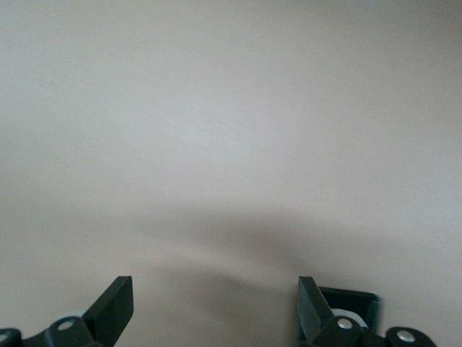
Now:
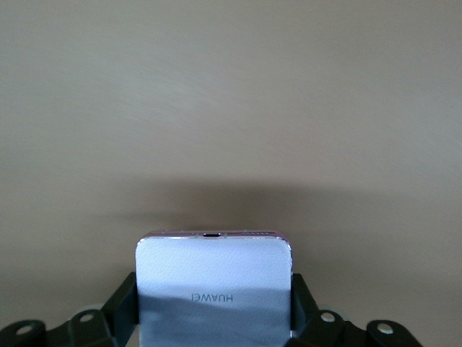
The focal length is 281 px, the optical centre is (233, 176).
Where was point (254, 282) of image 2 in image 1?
out of view
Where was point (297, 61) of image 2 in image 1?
[350, 214]
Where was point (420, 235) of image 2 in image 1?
out of view
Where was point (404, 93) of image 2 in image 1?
[430, 248]
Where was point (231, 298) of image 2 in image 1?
out of view
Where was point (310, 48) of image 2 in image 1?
[360, 206]
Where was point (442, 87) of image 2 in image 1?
out of view
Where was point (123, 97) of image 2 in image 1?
[224, 220]
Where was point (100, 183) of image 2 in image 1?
[197, 275]
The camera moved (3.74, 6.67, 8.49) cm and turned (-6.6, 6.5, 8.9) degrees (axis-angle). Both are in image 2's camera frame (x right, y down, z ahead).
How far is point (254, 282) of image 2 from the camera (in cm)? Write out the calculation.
Match in image 1: out of view, so can't triangulate
Depth ≈ 12.9 cm
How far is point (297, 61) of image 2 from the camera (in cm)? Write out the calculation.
Match in image 1: (350, 214)
Lens distortion: small
Corrected for the turn = (350, 214) rotated by (6.6, -6.5, -8.9) degrees = (315, 165)
Disparity in y = 165 - 61 = 104 px
Pixels from centre = 165 - 176 = -11 px
Depth = (focal length · move down - pixels from centre · move ahead) / disparity = (281 · 6.67 - (-11) · 8.49) / 104 = (1874.27 - (-93.39)) / 104 = 1967.66 / 104 = 18.9 cm
